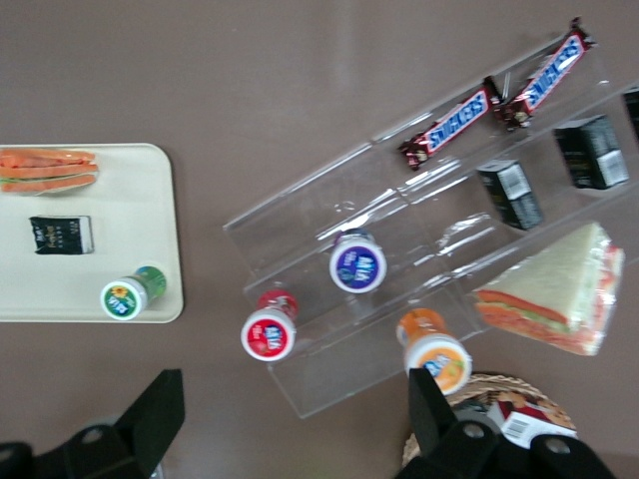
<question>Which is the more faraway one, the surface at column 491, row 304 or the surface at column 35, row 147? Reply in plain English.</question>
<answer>The surface at column 35, row 147 is further.</answer>
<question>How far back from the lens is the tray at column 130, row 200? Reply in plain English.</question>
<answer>Approximately 21.8 inches.</answer>
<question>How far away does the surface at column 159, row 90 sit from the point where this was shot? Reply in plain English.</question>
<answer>I'd say 20.5 inches.</answer>
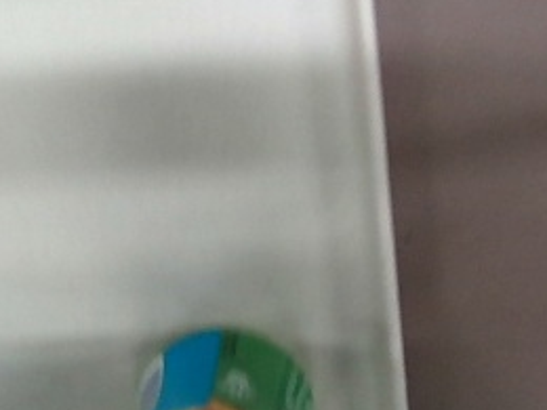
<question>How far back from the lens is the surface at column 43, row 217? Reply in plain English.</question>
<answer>Approximately 8.9 inches.</answer>
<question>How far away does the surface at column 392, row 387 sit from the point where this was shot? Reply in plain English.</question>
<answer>I'd say 9.1 inches.</answer>
